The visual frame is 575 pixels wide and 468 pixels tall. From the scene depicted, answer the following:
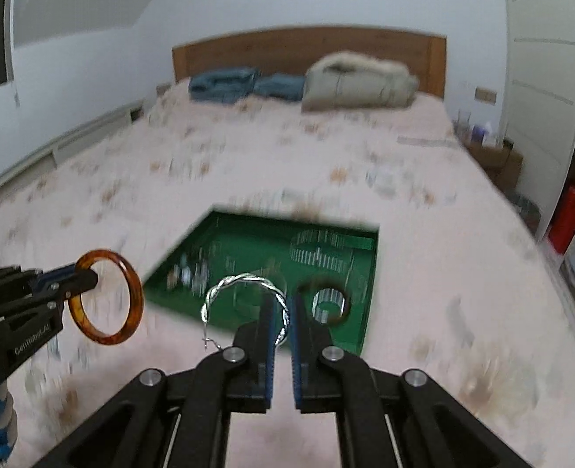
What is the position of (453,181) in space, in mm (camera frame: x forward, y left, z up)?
(599, -434, 134)

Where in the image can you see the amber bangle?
(134, 285)

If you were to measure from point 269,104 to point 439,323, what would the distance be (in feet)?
4.26

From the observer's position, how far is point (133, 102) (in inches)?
72.33

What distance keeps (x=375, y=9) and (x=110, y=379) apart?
1.89m

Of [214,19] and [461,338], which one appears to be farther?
[214,19]

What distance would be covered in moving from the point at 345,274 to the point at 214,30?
1906 mm

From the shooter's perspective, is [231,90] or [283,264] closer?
[283,264]

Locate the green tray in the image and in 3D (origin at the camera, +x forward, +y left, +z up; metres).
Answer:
[252,250], at (0.430, 0.056, -0.026)

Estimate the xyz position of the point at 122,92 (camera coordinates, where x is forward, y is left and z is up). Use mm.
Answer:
(1687, 1344, 1153)

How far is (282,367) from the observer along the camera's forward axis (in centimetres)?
26.9

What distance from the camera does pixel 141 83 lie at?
1.81 meters

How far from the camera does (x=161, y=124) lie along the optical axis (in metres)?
1.29

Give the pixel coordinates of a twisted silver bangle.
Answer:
(243, 279)

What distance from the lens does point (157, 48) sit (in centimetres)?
159.1

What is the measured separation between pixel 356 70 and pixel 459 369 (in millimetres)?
1278

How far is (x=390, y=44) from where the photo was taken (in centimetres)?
121.6

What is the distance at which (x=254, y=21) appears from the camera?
53.19 inches

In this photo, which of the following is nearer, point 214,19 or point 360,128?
point 360,128

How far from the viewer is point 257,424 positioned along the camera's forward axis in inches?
8.50
